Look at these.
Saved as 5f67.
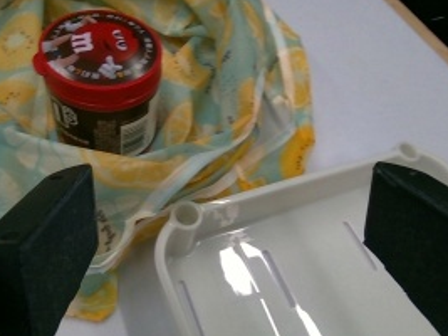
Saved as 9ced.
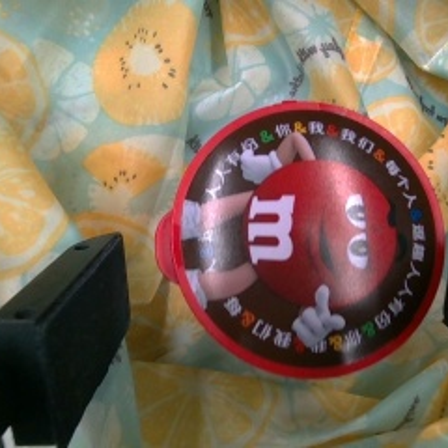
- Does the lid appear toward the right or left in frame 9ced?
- right
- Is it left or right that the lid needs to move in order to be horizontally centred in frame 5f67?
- right
